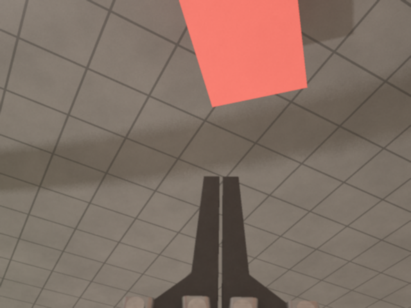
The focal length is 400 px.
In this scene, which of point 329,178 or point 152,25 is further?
point 329,178

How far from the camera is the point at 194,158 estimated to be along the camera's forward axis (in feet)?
1.18

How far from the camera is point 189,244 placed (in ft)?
1.48

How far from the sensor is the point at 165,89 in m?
0.31

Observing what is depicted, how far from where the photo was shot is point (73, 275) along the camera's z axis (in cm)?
50.1

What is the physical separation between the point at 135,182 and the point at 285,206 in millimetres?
153

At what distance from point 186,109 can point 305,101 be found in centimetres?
9.5

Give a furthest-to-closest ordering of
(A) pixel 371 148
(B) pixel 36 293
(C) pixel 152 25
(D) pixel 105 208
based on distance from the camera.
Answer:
1. (B) pixel 36 293
2. (D) pixel 105 208
3. (A) pixel 371 148
4. (C) pixel 152 25

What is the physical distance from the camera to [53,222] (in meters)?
0.43

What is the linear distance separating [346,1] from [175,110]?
0.15 metres

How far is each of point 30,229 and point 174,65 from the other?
0.872 feet

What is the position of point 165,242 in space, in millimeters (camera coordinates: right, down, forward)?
(-45, 101, 449)

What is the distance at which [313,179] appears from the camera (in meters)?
0.38

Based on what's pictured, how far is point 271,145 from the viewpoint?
0.35 meters

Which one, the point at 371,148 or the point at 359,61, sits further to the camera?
the point at 371,148

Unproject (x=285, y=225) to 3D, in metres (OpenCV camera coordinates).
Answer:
(0.085, 0.076, 0.424)

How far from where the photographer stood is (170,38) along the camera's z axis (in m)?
0.28

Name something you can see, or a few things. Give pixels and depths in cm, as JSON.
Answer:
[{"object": "block", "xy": [246, 47], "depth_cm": 21.5}]
